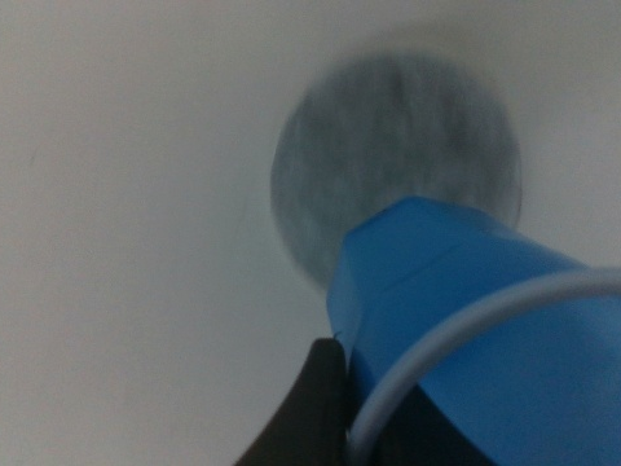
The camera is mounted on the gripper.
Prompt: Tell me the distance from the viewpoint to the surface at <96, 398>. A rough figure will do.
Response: around 22 centimetres

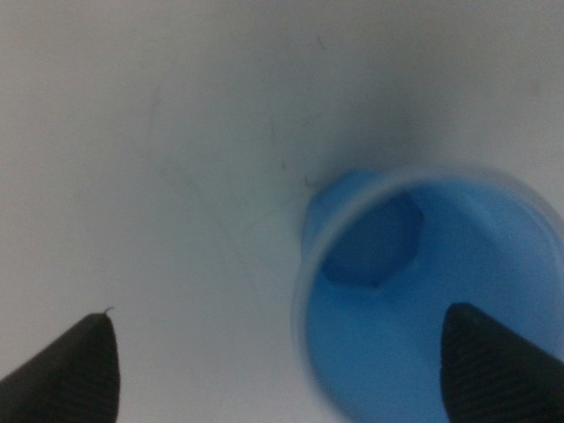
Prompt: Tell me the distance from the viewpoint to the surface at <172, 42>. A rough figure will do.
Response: around 18 centimetres

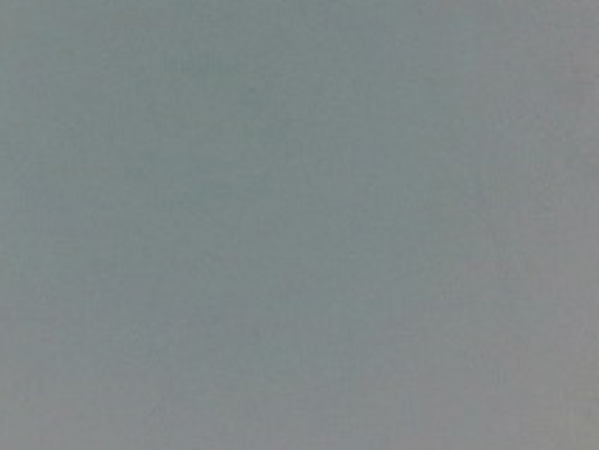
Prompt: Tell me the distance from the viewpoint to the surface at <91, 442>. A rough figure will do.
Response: around 35 centimetres

